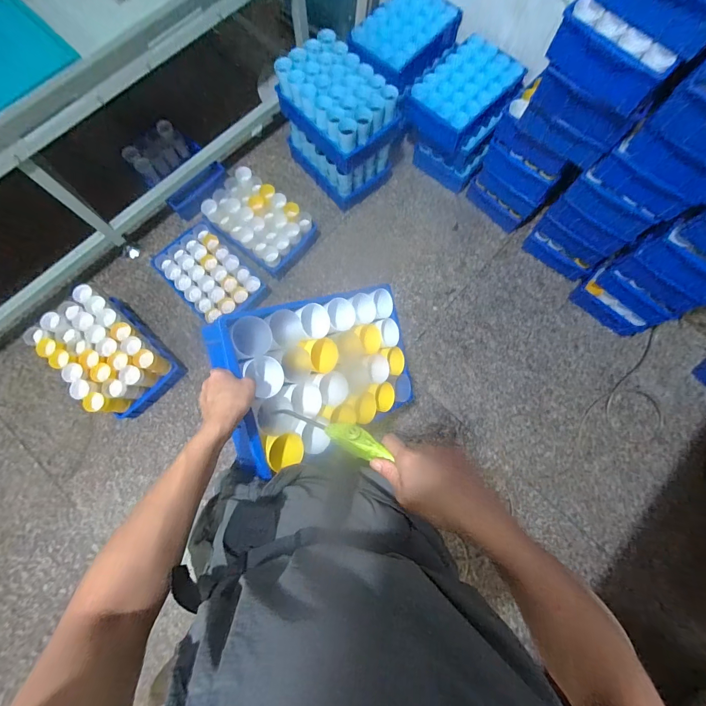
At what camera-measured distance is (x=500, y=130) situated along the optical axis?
1.250m

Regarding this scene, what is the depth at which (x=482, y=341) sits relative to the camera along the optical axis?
1.360 metres

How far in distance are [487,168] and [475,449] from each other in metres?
1.102

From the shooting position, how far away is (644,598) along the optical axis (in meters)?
1.163

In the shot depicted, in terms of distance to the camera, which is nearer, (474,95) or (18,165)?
(18,165)

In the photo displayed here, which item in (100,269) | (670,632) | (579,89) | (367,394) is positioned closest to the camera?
(367,394)

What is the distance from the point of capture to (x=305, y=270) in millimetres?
1443

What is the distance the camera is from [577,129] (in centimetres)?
98.9

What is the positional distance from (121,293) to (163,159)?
0.697 meters

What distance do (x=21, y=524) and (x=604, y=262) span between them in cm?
229.8

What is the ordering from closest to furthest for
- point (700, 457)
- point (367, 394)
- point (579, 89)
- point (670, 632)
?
point (367, 394) < point (579, 89) < point (670, 632) < point (700, 457)

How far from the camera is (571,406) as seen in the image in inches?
51.01

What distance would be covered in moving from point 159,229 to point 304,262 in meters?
0.669

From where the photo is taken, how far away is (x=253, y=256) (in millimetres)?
1357

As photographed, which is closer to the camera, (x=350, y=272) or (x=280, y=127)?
(x=350, y=272)

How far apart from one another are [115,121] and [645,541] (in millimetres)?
2619

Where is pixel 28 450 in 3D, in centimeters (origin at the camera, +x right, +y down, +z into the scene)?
(-118.7, 35.6, 124.9)

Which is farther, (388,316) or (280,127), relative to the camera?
(280,127)

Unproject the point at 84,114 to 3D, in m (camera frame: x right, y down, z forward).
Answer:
(-0.800, -0.710, 1.018)

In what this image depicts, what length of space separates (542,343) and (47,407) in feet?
6.336

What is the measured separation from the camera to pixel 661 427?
127.7 centimetres

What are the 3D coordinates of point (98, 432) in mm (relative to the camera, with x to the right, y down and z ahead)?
(-941, 295, 1262)

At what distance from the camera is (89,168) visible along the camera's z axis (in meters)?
1.418
